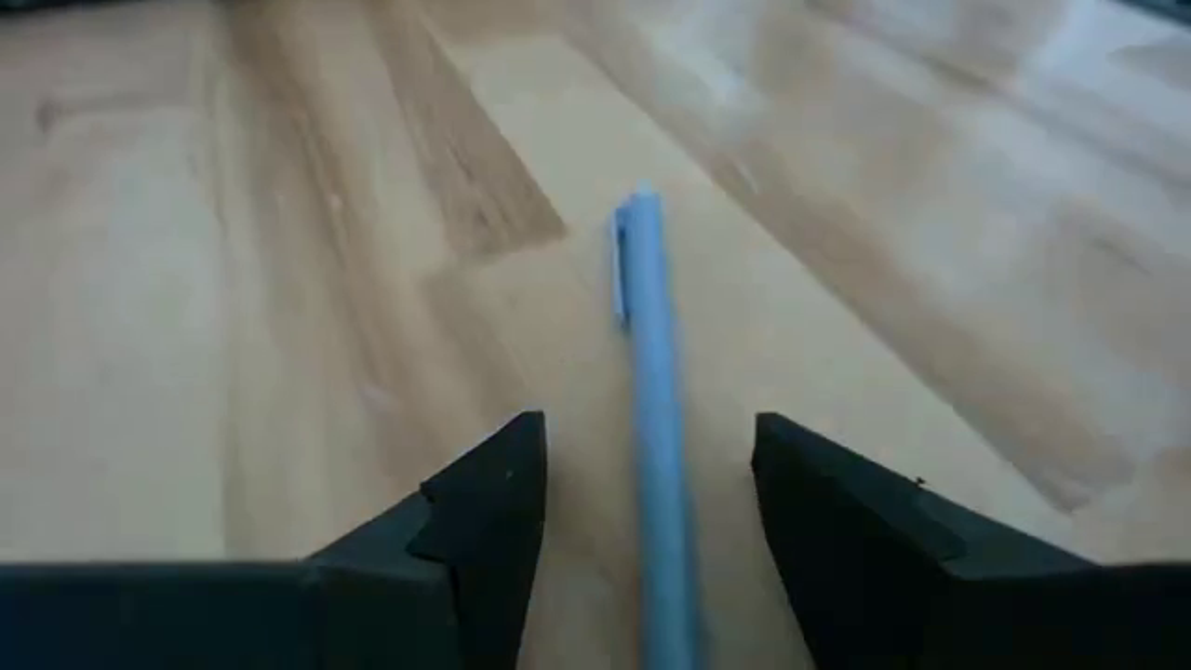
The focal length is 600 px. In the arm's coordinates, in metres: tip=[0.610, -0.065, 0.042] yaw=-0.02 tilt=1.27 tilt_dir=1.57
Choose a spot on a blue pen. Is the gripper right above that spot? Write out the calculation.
Blue pen: at (663, 518)
Spot straight below the gripper: (655, 461)
Error right in the image: about 0.000 m
Error up in the image: about -0.010 m
Image right, in the arm's axes = (cos(yaw), sin(yaw)) = (cos(-0.02), sin(-0.02)) = (1.000, -0.020)
Image up, in the arm's axes = (-sin(yaw), cos(yaw)) = (0.020, 1.000)
Move = error right * image right + error up * image up = 0.000 * (1.000, -0.020) + (-0.010) * (0.020, 1.000) = (0.000, -0.010) m
Goal = tip + move = (0.610, -0.065) + (0.000, -0.010) = (0.610, -0.075) m
Distance to move = sqrt(0.000^2 + (-0.010)^2) = 0.010 m
Lined up (within 0.02 m)? 0.010 < 0.02, so yes
